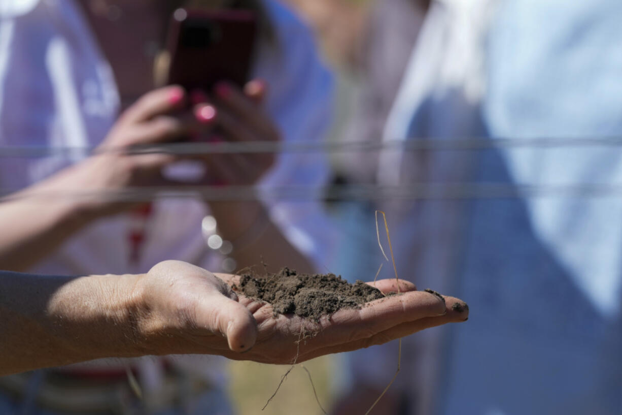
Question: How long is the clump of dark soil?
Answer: Around 84 mm.

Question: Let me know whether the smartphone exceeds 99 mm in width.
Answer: No.

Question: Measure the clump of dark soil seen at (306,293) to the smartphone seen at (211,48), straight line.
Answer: Around 275 mm.

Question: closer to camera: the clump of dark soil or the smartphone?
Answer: The clump of dark soil.

